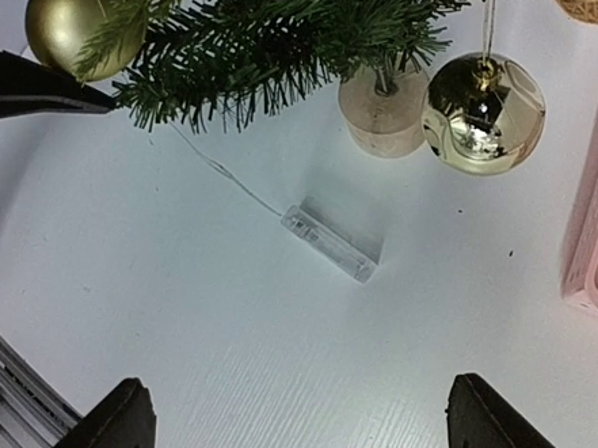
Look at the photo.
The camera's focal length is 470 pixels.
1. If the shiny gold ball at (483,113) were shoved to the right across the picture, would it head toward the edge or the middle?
the edge
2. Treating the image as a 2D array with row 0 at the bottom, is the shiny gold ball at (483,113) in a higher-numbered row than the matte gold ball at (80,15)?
no
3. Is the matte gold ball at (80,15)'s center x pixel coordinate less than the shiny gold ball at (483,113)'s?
yes
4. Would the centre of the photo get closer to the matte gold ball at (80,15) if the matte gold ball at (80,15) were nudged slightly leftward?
no
